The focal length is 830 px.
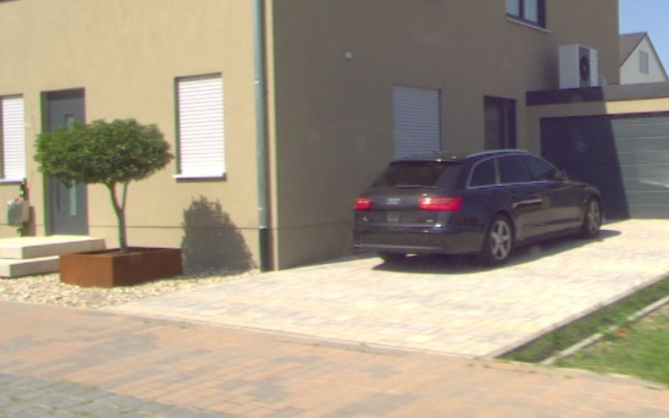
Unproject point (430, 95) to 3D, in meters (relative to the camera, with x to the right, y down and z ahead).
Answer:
(1.62, -1.85, 13.98)

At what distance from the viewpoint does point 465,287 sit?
9.21m

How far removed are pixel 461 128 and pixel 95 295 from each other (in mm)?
7054

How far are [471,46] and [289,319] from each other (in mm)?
8371

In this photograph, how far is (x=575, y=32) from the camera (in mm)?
18547

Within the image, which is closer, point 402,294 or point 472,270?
point 402,294

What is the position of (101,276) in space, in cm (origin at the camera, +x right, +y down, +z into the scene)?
(-263, 74, 1057)

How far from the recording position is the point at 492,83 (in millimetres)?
15535

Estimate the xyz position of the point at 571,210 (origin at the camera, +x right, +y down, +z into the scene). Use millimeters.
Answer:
(3477, 25, 11846)

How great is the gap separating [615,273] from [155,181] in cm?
673

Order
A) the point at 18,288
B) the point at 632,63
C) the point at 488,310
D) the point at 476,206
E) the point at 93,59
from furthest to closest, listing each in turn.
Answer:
the point at 632,63
the point at 93,59
the point at 18,288
the point at 476,206
the point at 488,310

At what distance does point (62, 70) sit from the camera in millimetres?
13922

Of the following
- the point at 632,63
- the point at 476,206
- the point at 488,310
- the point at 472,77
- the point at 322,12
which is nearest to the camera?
the point at 488,310

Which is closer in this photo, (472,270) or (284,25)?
(472,270)

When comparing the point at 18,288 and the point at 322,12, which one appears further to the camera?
the point at 322,12

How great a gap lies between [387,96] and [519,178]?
2859 mm

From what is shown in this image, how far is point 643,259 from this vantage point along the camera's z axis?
10.2 meters

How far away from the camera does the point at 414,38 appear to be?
1351 cm

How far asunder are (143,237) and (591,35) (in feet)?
38.8

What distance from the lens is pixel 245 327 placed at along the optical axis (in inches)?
310

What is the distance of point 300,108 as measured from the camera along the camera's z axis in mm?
11508

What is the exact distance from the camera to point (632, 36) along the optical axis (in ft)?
163

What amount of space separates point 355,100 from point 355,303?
448 cm
